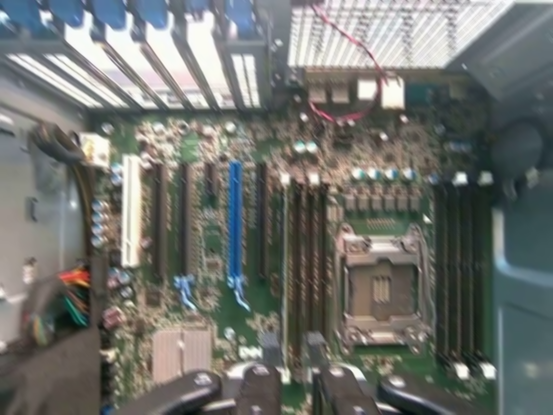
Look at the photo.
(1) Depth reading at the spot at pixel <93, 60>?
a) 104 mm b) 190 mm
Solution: b
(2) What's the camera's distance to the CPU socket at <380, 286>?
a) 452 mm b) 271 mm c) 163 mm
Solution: b
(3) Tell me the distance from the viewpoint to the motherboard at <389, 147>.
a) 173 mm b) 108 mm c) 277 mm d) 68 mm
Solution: c
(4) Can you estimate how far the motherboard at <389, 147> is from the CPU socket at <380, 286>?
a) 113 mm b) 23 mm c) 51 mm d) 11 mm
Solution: a
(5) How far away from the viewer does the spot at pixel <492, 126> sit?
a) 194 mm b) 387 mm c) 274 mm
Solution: c
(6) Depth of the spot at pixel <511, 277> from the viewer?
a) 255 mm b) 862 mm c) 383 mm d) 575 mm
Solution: a
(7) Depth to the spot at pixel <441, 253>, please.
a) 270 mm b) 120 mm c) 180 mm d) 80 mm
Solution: a
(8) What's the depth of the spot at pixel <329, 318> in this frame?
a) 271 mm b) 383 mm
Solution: a
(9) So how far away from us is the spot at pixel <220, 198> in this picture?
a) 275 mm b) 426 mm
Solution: a
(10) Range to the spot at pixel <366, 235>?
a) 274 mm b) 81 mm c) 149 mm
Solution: a
